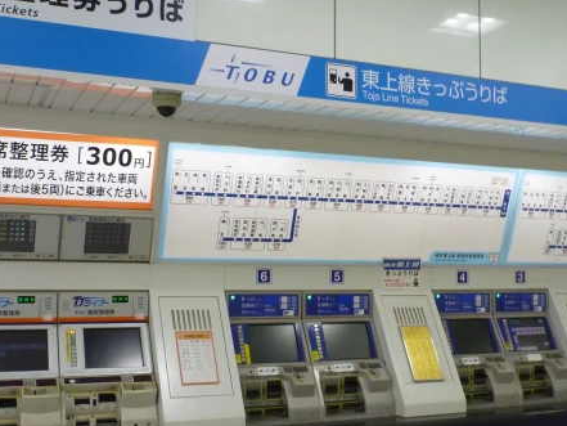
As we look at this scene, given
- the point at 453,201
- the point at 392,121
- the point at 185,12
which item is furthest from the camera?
the point at 453,201

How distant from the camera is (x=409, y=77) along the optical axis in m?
4.19

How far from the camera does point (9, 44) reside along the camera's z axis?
3365 millimetres

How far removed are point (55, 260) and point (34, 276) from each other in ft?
0.47

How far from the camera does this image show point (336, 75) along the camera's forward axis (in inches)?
158

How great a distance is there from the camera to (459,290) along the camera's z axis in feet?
17.7

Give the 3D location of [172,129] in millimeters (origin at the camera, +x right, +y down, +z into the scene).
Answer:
(-622, -471, 4470)

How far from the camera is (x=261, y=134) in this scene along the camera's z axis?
4682 millimetres

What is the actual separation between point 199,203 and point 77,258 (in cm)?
75

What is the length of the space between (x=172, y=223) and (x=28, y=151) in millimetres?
877

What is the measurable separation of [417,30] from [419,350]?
1978 millimetres

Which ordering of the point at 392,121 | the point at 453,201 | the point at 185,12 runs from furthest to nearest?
the point at 453,201
the point at 392,121
the point at 185,12

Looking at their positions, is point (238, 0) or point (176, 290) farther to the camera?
point (176, 290)

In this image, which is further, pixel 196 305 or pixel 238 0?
pixel 196 305

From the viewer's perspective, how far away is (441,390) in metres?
4.75

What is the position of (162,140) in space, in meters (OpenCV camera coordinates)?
(-0.68, -0.40, 4.46)

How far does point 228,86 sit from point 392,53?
974 millimetres

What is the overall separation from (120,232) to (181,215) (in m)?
0.36

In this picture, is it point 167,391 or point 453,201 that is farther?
point 453,201

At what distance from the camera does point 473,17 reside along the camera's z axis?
14.6 ft

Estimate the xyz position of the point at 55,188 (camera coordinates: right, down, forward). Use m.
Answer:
(-1.24, -0.13, 4.35)

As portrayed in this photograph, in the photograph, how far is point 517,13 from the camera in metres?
4.59

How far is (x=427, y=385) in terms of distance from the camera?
4.75 meters
